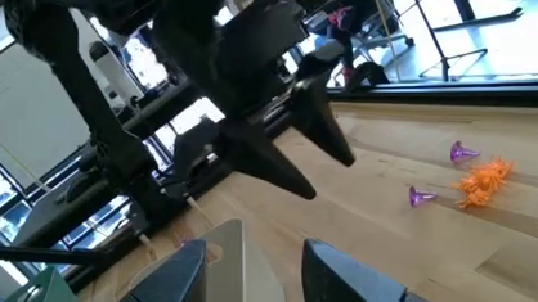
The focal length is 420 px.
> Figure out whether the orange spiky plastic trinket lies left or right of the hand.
Right
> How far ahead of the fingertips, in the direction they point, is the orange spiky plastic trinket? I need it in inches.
9.1 in
